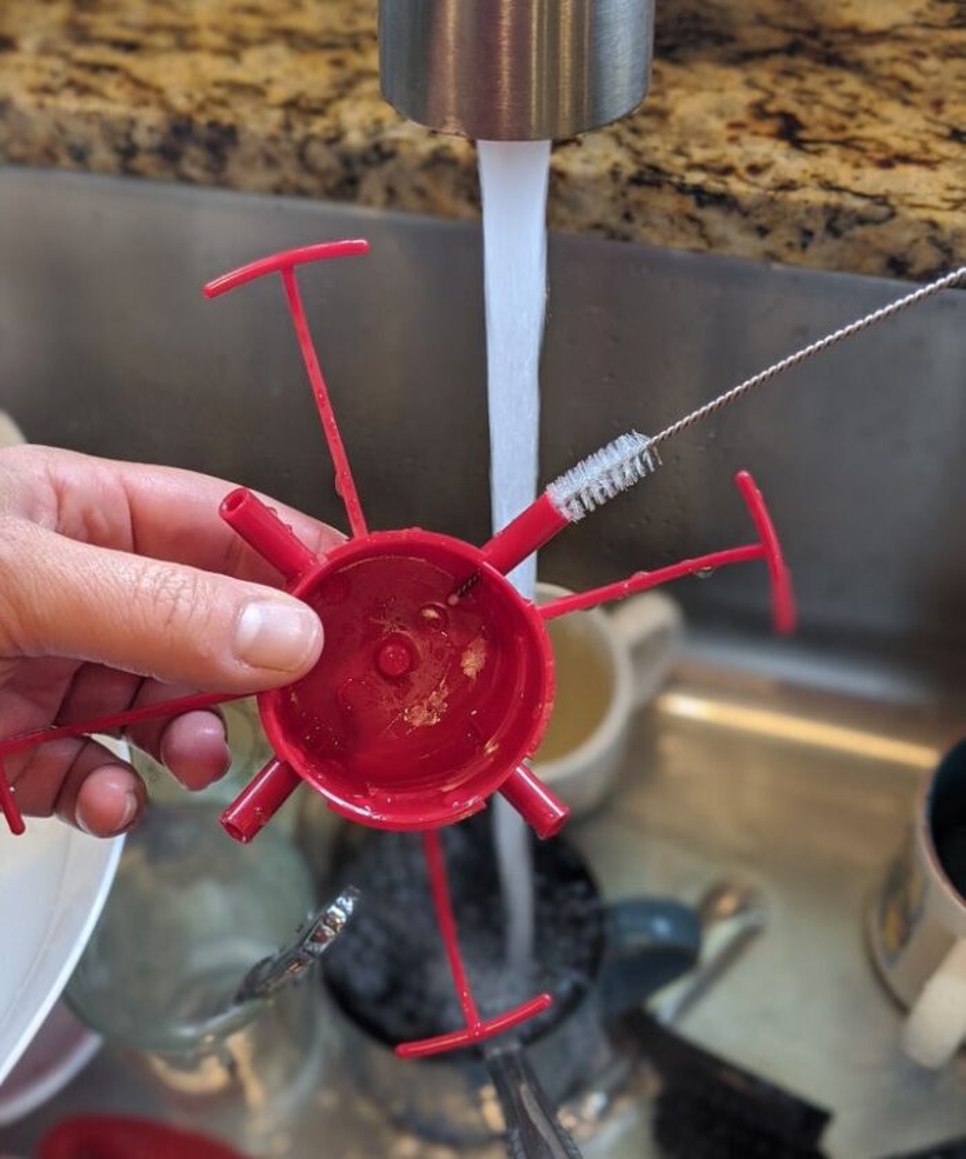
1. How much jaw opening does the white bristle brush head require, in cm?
0.9 cm
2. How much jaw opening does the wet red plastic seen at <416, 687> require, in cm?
5.6 cm
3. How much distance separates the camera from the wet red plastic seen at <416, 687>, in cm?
35.0 cm
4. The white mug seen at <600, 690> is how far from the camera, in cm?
49.1 cm
